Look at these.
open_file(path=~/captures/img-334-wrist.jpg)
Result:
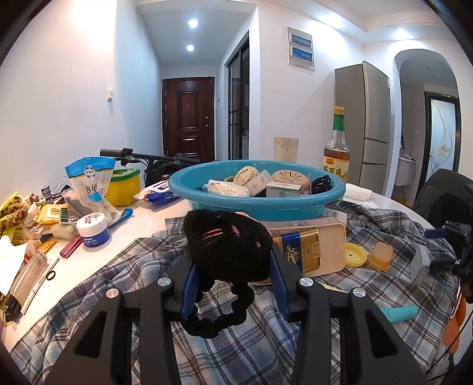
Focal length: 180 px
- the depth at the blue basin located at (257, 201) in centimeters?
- approx. 21.4cm
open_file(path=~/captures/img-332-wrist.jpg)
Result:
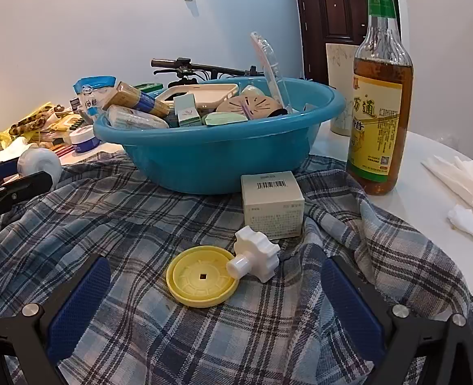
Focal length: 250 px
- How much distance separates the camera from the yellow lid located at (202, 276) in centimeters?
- approx. 19.5cm
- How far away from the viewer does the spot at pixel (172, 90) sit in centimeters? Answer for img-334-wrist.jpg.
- approx. 335.6cm
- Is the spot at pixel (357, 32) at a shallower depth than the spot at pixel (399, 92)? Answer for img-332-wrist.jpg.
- no
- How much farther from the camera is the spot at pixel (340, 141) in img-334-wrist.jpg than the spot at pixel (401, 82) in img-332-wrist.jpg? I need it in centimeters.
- 19.4cm
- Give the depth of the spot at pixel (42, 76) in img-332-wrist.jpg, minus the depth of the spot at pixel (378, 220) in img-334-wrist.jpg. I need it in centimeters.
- 31.8cm
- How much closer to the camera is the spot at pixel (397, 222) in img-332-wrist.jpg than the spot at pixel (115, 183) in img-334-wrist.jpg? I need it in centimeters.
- 23.7cm
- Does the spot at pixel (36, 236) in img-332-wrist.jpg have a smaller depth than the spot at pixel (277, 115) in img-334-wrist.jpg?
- yes
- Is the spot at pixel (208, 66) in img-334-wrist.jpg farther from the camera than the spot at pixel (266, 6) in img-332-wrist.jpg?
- yes
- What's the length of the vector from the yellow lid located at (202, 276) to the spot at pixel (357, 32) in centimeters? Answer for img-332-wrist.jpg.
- approx. 411.8cm
